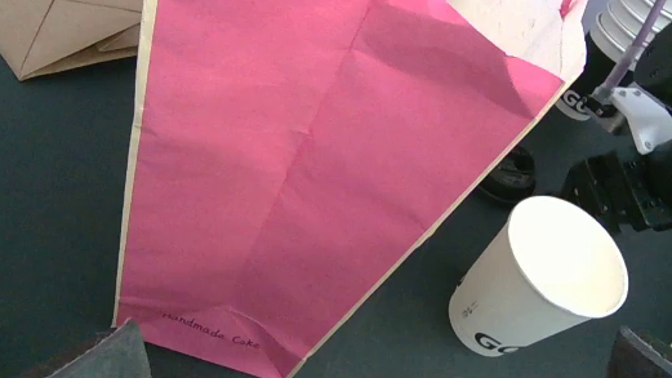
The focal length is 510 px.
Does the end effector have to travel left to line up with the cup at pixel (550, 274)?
no
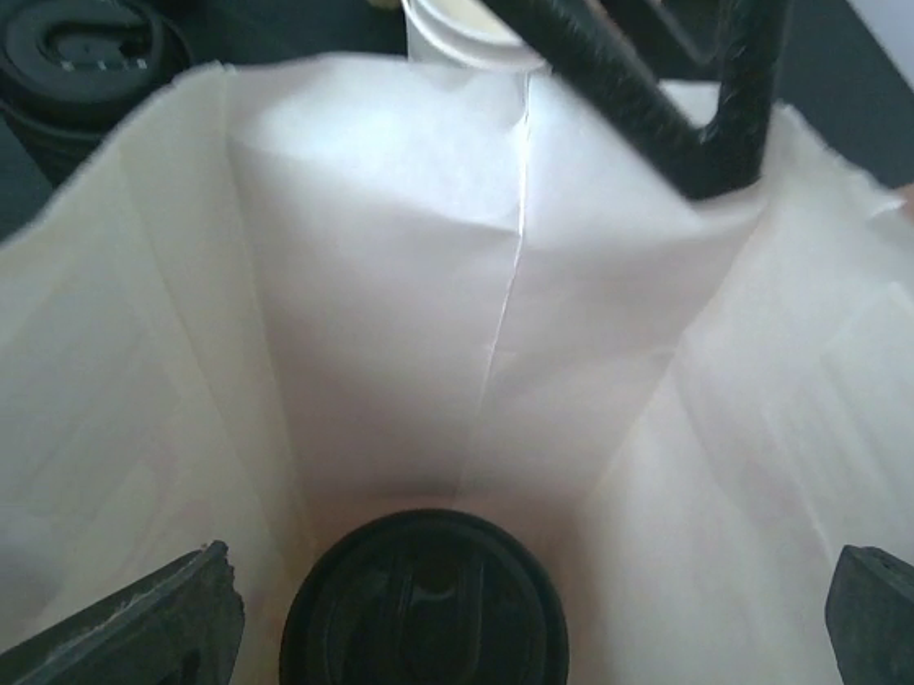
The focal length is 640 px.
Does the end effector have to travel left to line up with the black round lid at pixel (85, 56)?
yes
